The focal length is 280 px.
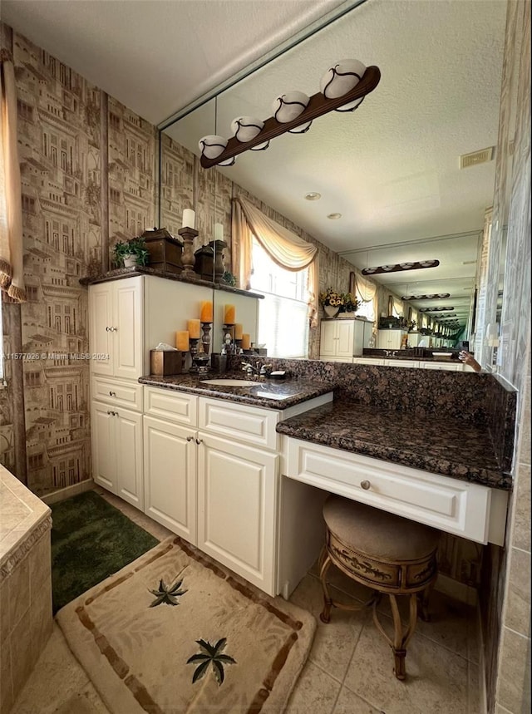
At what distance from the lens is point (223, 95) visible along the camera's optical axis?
177 cm

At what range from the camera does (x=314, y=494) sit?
1336mm

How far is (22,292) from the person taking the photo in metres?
1.53

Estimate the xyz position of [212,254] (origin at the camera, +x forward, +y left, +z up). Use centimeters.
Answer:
(208, 40, 77)

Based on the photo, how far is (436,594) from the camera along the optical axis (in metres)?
1.26

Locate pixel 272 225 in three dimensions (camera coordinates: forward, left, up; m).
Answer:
(1.79, -0.04, 0.85)

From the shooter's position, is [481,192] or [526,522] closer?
[526,522]

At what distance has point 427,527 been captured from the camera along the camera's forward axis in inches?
39.4

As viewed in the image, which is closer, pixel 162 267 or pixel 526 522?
pixel 526 522

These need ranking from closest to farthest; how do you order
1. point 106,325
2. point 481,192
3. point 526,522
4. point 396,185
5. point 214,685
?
1. point 526,522
2. point 214,685
3. point 481,192
4. point 396,185
5. point 106,325

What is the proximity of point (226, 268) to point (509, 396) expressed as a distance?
179cm

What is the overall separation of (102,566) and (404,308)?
191cm

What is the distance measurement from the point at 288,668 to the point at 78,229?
251cm

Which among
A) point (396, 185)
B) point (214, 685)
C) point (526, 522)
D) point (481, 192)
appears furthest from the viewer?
point (396, 185)

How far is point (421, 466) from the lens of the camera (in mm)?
786

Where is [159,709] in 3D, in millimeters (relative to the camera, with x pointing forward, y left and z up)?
(851, 329, -1084)

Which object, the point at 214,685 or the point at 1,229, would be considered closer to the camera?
the point at 214,685

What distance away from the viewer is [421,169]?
1243 mm

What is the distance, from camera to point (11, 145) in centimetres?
147

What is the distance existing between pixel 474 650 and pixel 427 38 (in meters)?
2.49

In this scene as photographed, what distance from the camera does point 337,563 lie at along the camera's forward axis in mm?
1025

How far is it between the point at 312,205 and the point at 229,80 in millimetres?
964

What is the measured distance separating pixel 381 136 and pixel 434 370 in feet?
3.72
